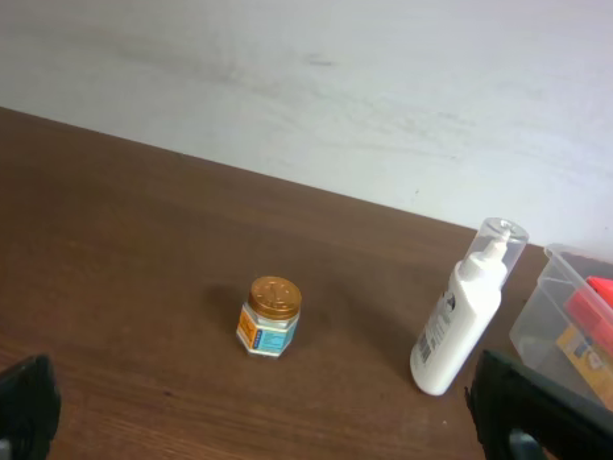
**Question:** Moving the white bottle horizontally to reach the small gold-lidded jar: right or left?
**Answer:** left

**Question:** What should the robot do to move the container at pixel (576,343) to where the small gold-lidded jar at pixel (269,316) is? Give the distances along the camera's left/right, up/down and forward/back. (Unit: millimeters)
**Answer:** 240 left, then 27 up, then 28 back

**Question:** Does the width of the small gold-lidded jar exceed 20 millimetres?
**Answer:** yep

